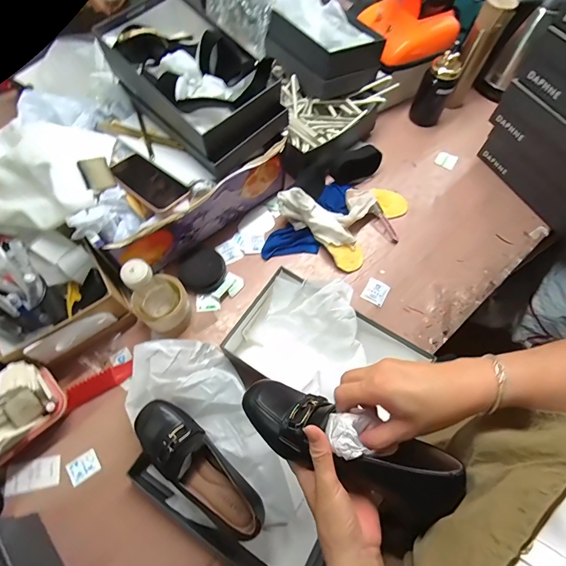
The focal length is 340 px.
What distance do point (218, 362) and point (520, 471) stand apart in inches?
16.88

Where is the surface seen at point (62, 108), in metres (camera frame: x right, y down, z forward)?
(-0.400, -0.315, 0.619)

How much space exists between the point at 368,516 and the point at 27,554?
45.6 cm

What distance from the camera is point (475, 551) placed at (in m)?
0.224

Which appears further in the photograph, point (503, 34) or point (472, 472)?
point (503, 34)

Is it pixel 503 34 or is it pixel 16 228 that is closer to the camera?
pixel 16 228

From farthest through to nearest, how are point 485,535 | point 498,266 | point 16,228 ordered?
1. point 498,266
2. point 16,228
3. point 485,535

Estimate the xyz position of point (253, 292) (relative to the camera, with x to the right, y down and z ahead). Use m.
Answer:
(-0.060, 0.019, 0.687)

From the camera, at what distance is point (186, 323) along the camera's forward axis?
0.634m

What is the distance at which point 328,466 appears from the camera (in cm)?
32.7

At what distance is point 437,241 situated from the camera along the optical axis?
743mm

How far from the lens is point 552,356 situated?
0.318m

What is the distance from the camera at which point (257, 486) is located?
0.525m

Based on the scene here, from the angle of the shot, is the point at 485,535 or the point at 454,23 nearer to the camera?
the point at 485,535

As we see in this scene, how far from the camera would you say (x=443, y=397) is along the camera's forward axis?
0.311 metres

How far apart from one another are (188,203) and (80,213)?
16.9 cm

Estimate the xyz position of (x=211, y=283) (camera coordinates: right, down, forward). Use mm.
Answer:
(-140, 2, 669)

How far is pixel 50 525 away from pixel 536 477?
633 millimetres

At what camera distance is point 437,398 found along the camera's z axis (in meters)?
0.311

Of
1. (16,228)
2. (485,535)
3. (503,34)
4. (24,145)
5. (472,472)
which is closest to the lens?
(485,535)

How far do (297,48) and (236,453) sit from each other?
30.46 inches

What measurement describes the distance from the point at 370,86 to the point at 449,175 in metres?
0.277

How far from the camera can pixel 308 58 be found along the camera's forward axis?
0.702m
